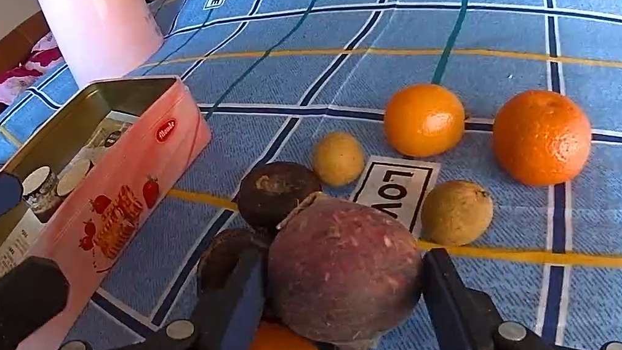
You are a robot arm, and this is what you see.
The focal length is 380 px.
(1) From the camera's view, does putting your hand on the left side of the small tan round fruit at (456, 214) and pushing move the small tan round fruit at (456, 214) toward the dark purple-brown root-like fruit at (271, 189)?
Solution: No.
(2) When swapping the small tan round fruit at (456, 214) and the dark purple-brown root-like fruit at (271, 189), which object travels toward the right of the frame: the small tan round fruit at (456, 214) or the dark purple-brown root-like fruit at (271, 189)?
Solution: The dark purple-brown root-like fruit.
